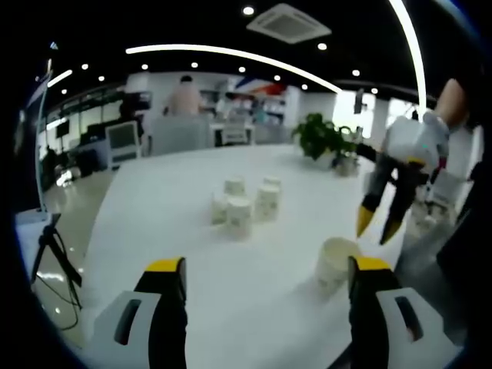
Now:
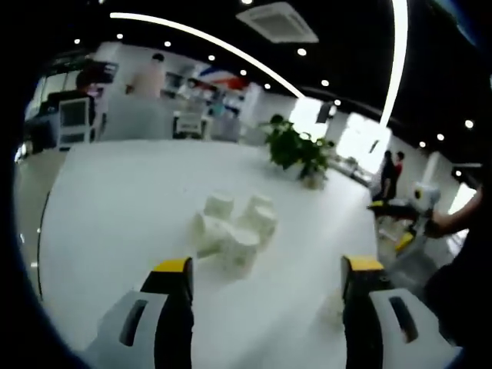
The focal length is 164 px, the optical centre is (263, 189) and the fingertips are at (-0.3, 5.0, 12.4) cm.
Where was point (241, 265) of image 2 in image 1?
[237, 227]
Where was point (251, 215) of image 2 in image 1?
[257, 191]
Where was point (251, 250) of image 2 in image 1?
[243, 213]
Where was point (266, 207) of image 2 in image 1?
[272, 185]
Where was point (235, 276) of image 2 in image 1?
[236, 240]
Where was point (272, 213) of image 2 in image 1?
[276, 188]
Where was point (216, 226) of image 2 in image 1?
[222, 199]
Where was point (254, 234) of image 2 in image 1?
[247, 200]
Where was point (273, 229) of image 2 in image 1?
[276, 201]
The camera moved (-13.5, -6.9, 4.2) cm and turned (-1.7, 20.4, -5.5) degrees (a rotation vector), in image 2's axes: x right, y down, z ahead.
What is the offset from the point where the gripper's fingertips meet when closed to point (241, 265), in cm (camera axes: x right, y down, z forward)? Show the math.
Same point in image 1: (237, 227)
Lens distortion: small
Without the rotation = (237, 227) rotated by (1.7, -20.4, 5.5) degrees = (167, 221)
Parallax in x = 167 - 241 = -74 px
Pixels from centre = 167 - 263 = -96 px
Depth = (focal length * move right - pixels from centre * move ahead) / parallax = (164 * (-13.5) - (-96) * 4.2) / (-74) = (-2214 - (-403.2)) / (-74) = -1810.8 / (-74) = 24.5 cm
Right of the camera ≈ -3.7 cm
Down from the camera ≈ 12.4 cm
Offset = (right, down, depth) - fingertips = (-3.7, 12.4, 24.5) - (-0.3, 5.0, 12.4) = (-3.4, 7.4, 12.1) cm
Between the fingers? no
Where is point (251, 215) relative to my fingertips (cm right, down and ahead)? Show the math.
Same point in image 1: (257, 191)
Lens distortion: small
Without the rotation = (257, 191) rotated by (1.7, -20.4, 5.5) degrees = (195, 182)
Parallax in x = 195 - 251 = -56 px
Pixels from centre = 195 - 263 = -68 px
Depth = (focal length * move right - pixels from centre * move ahead) / parallax = (164 * (-13.5) - (-68) * 4.2) / (-56) = (-2214 - (-285.6)) / (-56) = -1928.4 / (-56) = 34.4 cm
Right of the camera = (x - centre x) * depth / focal length = (251 - 263) * 34.4 / 164 = -2.5 cm
Down from the camera = (y - centre y) * depth / focal length = (215 - 189) * 34.4 / 164 = 5.5 cm
Offset = (right, down, depth) - fingertips = (-2.5, 5.5, 34.4) - (-0.3, 5.0, 12.4) = (-2.2, 0.5, 22.0) cm
Between the fingers? no
